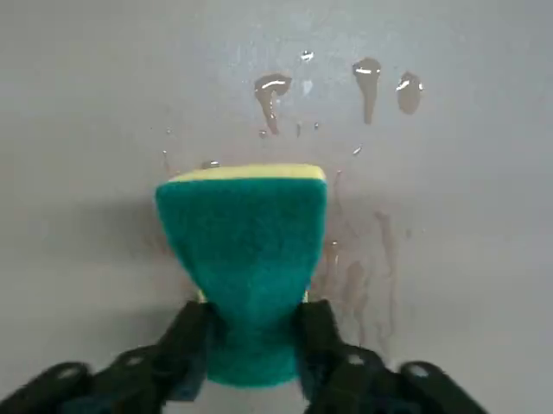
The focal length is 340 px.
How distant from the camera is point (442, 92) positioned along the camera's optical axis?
157 millimetres

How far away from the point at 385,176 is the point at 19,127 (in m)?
0.18

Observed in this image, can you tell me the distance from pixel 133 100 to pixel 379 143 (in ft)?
0.39

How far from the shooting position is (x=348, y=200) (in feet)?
0.55

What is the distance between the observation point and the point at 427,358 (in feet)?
0.60

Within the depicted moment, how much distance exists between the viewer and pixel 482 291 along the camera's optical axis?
0.577 feet

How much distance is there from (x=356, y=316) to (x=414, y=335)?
3.4 centimetres

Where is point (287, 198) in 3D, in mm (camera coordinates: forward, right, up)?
(122, 3, 4)

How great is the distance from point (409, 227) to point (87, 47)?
0.18m

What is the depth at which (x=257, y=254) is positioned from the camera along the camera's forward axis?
0.12 m

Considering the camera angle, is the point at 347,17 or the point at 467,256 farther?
the point at 467,256

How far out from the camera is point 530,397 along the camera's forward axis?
18.8 cm

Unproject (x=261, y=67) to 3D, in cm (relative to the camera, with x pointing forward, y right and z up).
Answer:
(15.4, -0.8, 6.6)

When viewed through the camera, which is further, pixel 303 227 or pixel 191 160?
pixel 191 160

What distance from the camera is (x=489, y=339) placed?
181 millimetres

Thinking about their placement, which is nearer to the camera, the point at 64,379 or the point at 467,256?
the point at 64,379

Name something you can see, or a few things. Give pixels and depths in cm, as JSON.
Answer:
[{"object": "sponge", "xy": [245, 267], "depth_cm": 12.6}]

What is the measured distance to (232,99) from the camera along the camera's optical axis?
0.16 meters
